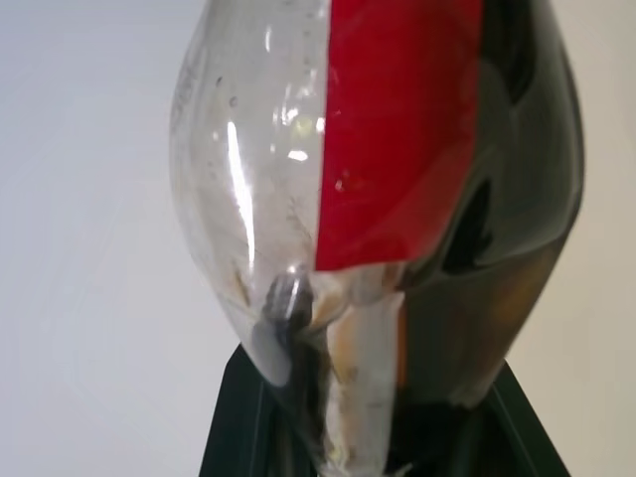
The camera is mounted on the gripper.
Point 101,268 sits 31.4 cm from the camera.
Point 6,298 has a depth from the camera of 31.6 cm.
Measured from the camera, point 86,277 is 31.4 cm away.
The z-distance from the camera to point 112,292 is 31.3 cm.
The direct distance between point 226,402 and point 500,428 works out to 4.6 cm.
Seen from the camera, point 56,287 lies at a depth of 31.5 cm.
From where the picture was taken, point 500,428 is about 6.5 cm away.
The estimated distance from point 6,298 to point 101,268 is 8.4 cm.
